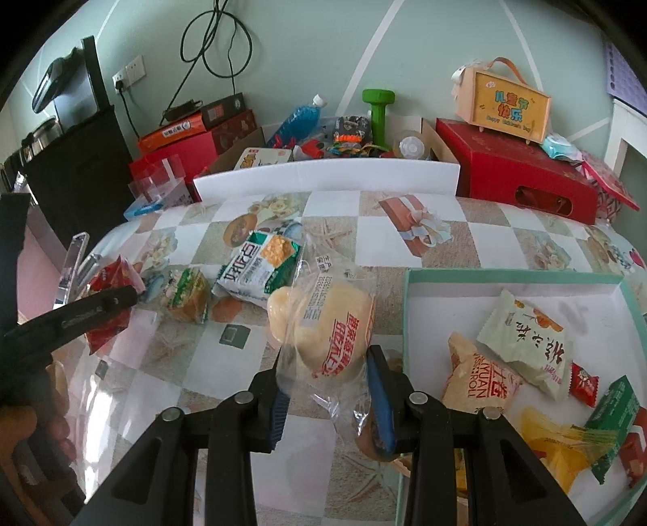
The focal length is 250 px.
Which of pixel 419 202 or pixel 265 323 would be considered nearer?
pixel 265 323

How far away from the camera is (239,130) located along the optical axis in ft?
1.559

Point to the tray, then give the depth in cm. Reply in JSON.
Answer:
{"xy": [514, 277], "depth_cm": 16.3}

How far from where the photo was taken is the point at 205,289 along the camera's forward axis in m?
0.204

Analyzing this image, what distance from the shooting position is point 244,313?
20.3 cm

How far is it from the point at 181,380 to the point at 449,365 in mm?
201

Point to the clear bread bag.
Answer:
(332, 323)

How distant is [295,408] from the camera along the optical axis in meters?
0.149

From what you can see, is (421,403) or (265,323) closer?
(421,403)

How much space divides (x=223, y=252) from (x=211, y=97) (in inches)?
21.27

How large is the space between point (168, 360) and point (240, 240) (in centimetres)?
14.6

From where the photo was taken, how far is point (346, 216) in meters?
0.258

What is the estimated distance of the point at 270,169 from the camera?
0.315 metres

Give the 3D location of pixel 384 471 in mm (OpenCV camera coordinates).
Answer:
(34, 110, 114)

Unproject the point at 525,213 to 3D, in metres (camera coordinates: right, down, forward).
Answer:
(0.259, -0.095, 0.239)

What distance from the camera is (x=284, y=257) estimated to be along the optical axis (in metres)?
0.201

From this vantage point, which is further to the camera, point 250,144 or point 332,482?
point 250,144

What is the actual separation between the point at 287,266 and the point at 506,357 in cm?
18.2

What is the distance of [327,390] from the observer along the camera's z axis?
107mm
